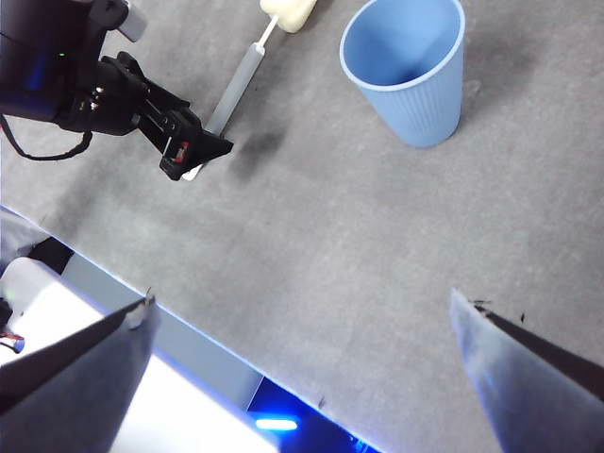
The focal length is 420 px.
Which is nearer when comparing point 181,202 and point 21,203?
point 181,202

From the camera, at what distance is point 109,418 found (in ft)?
0.337

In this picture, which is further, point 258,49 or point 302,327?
point 258,49

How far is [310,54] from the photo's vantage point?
17.93 inches

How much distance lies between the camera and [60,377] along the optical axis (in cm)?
8.4

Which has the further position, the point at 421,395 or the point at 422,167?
the point at 422,167

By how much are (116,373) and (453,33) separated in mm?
285

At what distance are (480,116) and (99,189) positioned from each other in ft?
1.434

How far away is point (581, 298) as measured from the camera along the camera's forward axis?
289mm

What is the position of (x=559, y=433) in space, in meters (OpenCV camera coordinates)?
(0.052, 0.043, 0.088)

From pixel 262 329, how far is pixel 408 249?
0.146m

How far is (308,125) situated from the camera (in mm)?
428

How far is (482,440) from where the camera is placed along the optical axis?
288 mm

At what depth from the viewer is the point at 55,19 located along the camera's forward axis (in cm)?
28.5

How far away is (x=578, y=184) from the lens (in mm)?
311

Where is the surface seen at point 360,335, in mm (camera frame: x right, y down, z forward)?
(41, 89, 342)

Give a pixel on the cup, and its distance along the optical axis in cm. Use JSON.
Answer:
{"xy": [408, 70], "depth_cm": 35.3}

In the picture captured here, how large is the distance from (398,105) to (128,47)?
46.1 cm
